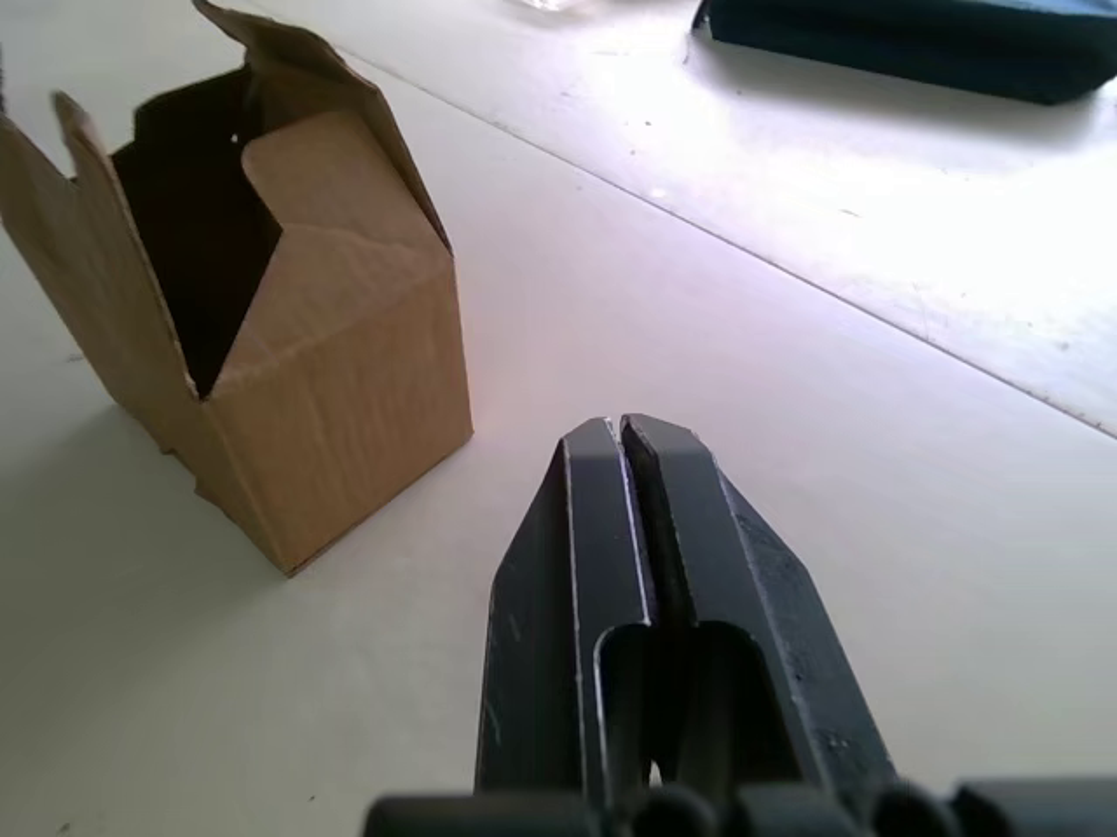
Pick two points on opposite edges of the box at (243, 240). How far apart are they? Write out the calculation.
True size ≈ 11.6 cm
Opposite edges: (152, 97), (402, 491)
Size in the image = √((402 − 152)² + (491 − 97)²) = 467 px
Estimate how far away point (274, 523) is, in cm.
15.7
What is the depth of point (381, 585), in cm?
16.5
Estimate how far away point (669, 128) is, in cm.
33.7
